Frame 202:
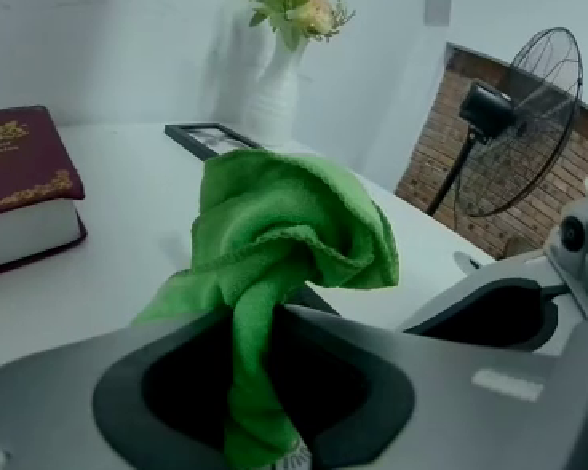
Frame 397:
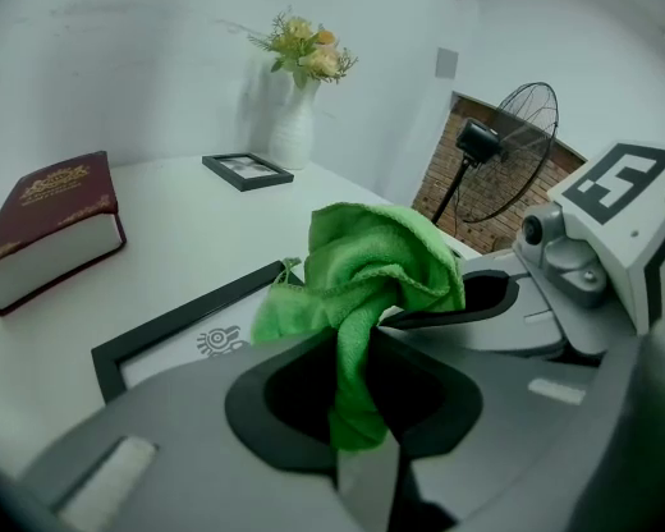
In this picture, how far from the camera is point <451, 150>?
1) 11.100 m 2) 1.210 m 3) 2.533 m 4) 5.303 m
2) 1.210 m
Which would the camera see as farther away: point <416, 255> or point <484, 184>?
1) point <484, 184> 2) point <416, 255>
1) point <484, 184>
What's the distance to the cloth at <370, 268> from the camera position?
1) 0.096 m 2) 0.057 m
1) 0.096 m
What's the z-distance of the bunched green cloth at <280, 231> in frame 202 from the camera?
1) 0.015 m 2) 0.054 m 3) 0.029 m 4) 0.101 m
4) 0.101 m
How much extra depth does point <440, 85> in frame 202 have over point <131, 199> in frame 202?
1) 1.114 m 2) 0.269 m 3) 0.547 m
1) 1.114 m
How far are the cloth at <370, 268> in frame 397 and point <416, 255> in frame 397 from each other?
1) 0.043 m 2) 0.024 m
2) 0.024 m
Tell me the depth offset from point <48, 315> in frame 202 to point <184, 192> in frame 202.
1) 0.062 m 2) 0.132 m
2) 0.132 m
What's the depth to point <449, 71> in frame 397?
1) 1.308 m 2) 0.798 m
2) 0.798 m
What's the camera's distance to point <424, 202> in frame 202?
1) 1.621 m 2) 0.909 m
1) 1.621 m
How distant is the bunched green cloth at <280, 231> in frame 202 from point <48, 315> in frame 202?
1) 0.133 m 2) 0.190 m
1) 0.133 m
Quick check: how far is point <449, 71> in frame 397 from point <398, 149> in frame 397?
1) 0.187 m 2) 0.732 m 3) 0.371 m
2) 0.732 m
